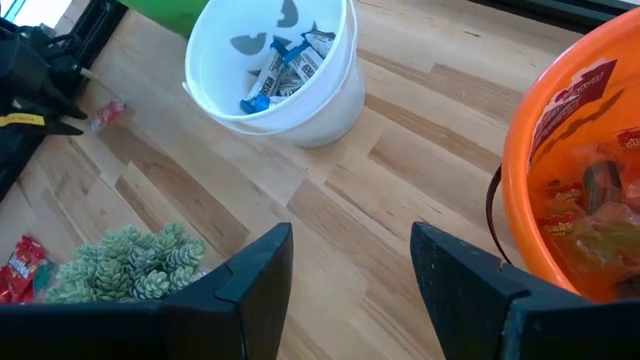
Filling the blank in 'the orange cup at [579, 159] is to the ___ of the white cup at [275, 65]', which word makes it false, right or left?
left

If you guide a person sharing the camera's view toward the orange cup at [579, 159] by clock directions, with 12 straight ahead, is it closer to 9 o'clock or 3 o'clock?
3 o'clock

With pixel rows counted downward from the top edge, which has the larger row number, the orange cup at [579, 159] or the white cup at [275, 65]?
the orange cup

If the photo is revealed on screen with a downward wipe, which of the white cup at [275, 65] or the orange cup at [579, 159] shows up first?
the white cup

